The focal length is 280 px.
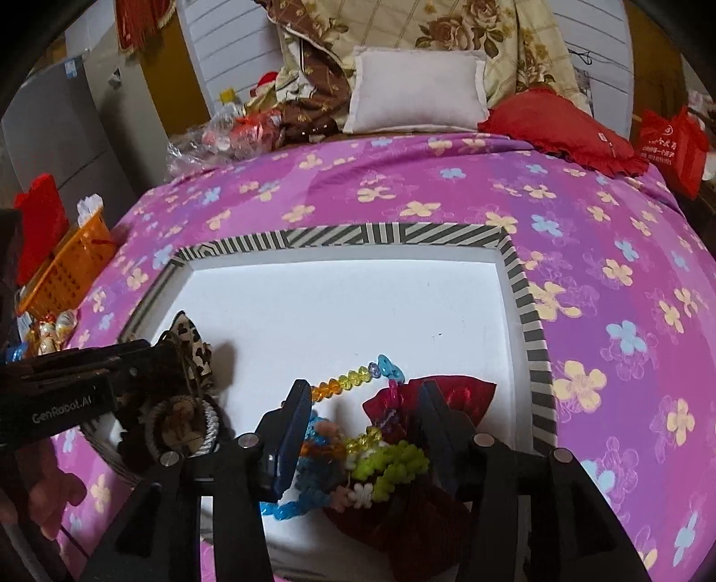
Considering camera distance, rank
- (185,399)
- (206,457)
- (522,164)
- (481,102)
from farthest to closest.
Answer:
(481,102) > (522,164) > (185,399) > (206,457)

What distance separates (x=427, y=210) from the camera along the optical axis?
0.272 m

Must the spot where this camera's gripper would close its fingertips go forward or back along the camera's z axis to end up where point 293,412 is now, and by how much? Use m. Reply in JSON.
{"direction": "back", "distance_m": 0.038}

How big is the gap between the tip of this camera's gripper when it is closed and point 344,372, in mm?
41

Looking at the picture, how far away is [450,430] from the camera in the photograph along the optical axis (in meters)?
0.081

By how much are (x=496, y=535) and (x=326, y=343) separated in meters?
0.156

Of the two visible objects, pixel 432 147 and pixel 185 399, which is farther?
pixel 432 147

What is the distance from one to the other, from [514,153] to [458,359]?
43.1 centimetres

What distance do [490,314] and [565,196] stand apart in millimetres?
257

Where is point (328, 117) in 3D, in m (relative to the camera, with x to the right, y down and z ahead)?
(-0.092, -0.574, 0.636)

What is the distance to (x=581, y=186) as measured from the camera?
0.915 feet

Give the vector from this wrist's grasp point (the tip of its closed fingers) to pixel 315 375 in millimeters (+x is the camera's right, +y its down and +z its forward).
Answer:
(-29, 0, 42)

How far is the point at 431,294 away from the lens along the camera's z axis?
194 mm

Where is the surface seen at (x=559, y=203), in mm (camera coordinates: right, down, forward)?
(248, -143, 255)

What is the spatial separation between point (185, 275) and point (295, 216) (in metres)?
0.150

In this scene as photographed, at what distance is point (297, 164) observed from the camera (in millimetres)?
442

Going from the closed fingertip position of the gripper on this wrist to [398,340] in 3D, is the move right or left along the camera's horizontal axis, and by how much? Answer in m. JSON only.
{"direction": "right", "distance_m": 0.023}

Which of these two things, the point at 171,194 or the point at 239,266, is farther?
the point at 171,194

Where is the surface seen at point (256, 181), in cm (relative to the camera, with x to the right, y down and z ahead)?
(-19.3, -25.3, 44.0)

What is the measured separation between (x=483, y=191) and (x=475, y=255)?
0.482ft

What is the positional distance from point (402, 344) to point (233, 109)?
3.323ft

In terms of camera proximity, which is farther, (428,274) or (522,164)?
(522,164)

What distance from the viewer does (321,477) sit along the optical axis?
0.119 meters

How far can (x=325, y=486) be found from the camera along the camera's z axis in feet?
0.379

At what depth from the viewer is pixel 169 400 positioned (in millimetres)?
150

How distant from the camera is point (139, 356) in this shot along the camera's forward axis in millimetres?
121

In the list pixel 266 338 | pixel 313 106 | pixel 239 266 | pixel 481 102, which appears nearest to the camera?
pixel 266 338
